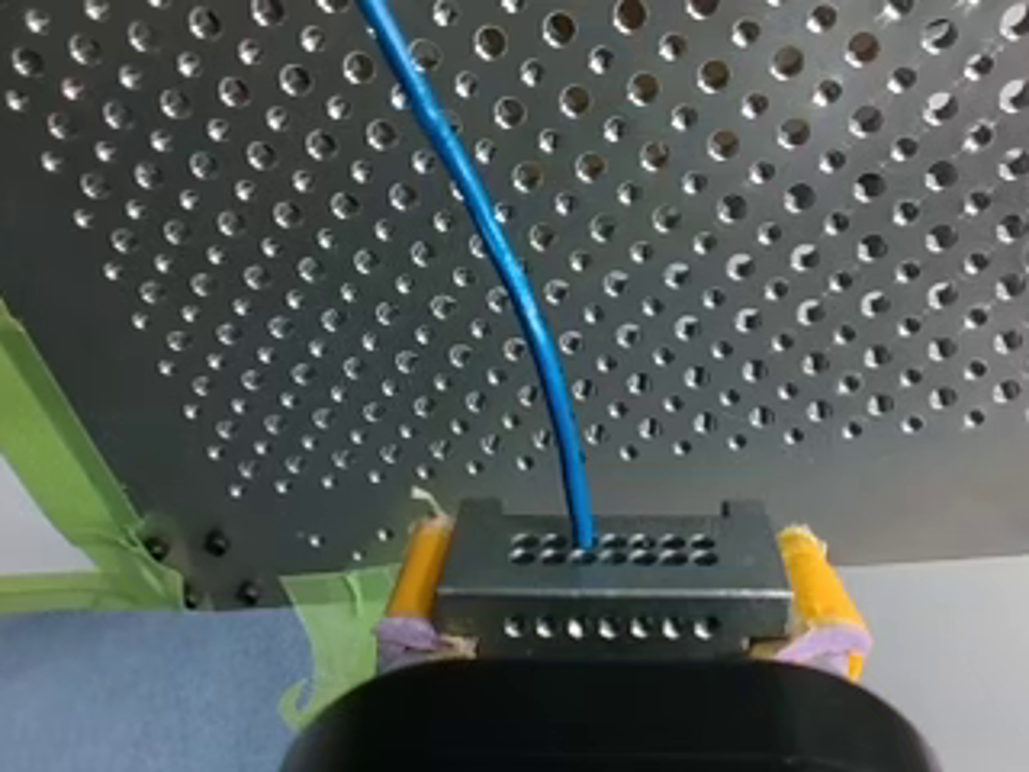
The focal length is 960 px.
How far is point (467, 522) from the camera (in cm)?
13.3
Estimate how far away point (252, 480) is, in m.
0.384
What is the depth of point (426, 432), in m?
0.360
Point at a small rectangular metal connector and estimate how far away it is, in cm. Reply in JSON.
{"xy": [676, 590], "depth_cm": 11.9}
